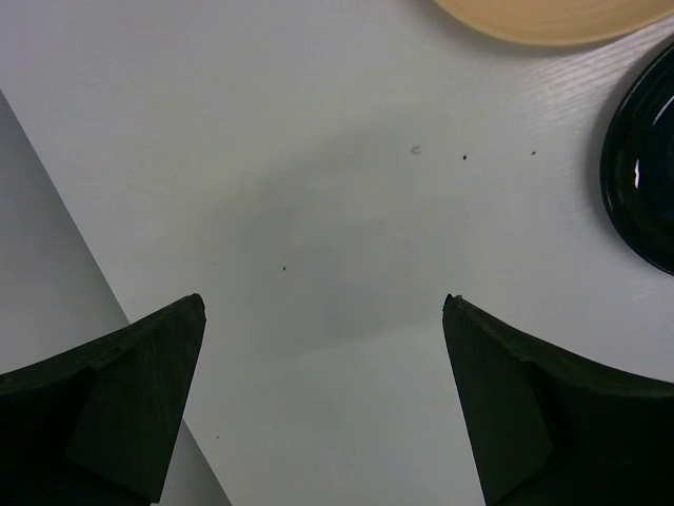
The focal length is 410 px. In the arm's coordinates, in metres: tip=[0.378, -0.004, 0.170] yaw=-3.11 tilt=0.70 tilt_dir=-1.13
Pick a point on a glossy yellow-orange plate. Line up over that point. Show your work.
Glossy yellow-orange plate: at (524, 21)
Where the gripper would land: (401, 228)
Error right in the image ≈ 0.070 m
Error up in the image ≈ 0.122 m
Image right, in the arm's axes = (cos(yaw), sin(yaw)) = (cos(-3.11), sin(-3.11)) = (-1.000, -0.032)
Image up, in the arm's axes = (-sin(yaw), cos(yaw)) = (0.032, -1.000)
Move = error right × image right + error up × image up = 0.070 × (-1.000, -0.032) + 0.122 × (0.032, -1.000) = (-0.066, -0.124) m
Target = tip + move = (0.378, -0.004) + (-0.066, -0.124) = (0.312, -0.128) m
Length of the move = √((-0.066)² + (-0.124)²) = 0.140 m
Already lined up (within 0.02 m)? 0.140 ≥ 0.02, so no
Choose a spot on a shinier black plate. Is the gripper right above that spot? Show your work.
Shinier black plate: at (637, 155)
Where the gripper would land: (401, 228)
Error right in the image ≈ 0.135 m
Error up in the image ≈ 0.050 m
Image right, in the arm's axes = (cos(yaw), sin(yaw)) = (cos(-3.11), sin(-3.11)) = (-1.000, -0.032)
Image up, in the arm's axes = (-sin(yaw), cos(yaw)) = (0.032, -1.000)
Move = error right × image right + error up × image up = 0.135 × (-1.000, -0.032) + 0.050 × (0.032, -1.000) = (-0.133, -0.054) m
Target = tip + move = (0.378, -0.004) + (-0.133, -0.054) = (0.245, -0.058) m
Length of the move = √((-0.133)² + (-0.054)²) = 0.144 m
Lined up (within 0.02 m)? 0.144 ≥ 0.02, so no
